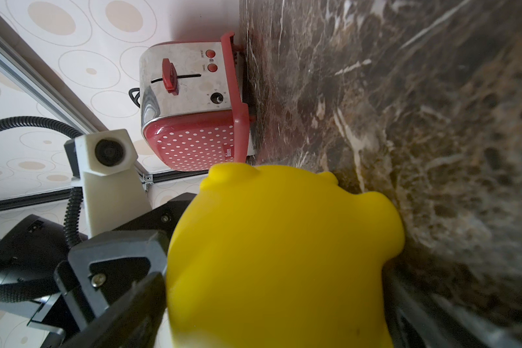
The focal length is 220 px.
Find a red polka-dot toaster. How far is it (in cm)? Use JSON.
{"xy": [193, 108], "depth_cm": 35.0}
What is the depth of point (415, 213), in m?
0.09
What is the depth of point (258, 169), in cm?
11.0
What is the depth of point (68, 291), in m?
0.14
